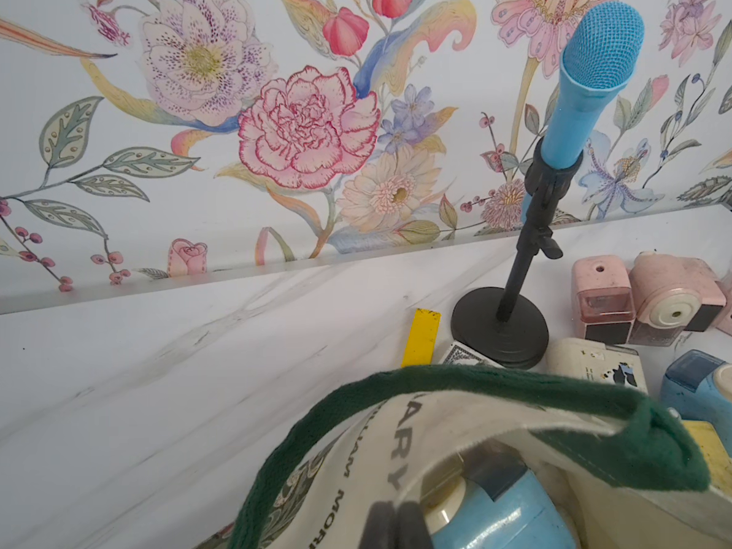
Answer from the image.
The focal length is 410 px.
Comparing the surface at 440,114 with the surface at 29,81, the nearer to the camera is the surface at 29,81.
The surface at 7,153 has a depth from the camera of 42.4 centimetres.
In this image, the depth of the surface at 226,324 is roughly 47.2 centimetres.
The distance between the camera and the surface at 226,322 comes out to 47.4 centimetres.
Along the camera's viewing axis, the surface at 456,94 is 47.4 centimetres out.
Relative to the camera, the surface at 447,100 sits at a depth of 47.5 centimetres.
The estimated distance from the surface at 29,81 to the surface at 226,322 is 26.1 centimetres.
The estimated distance from the surface at 440,114 to the surface at 456,94 is 2.6 centimetres.
